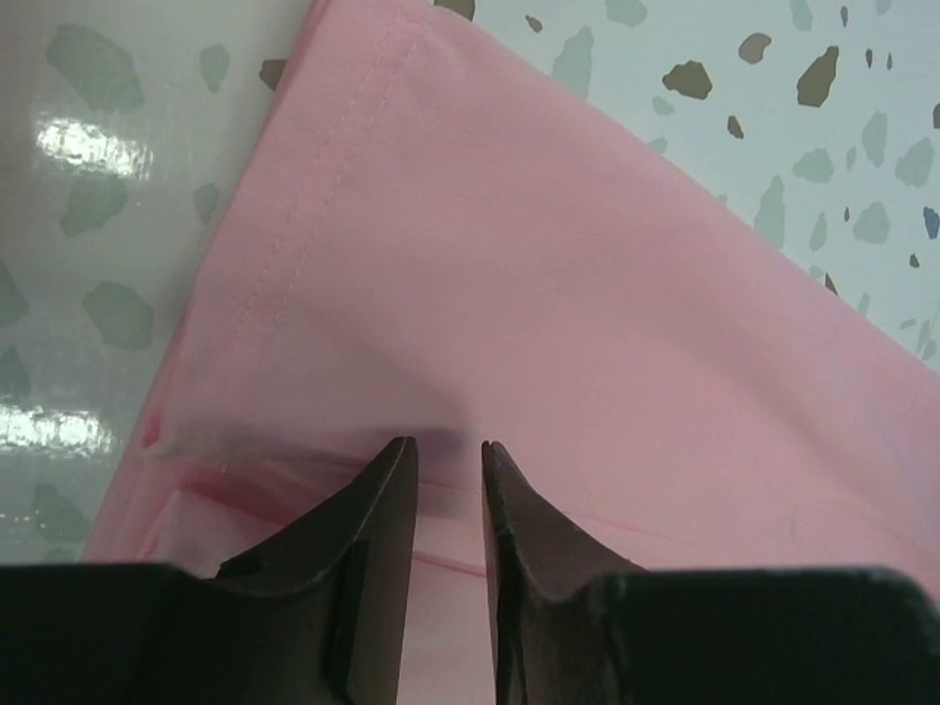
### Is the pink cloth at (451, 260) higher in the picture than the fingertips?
yes

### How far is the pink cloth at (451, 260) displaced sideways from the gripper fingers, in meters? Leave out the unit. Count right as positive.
0.001

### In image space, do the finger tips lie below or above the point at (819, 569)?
above

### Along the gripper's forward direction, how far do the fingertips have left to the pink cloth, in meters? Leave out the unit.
0.043

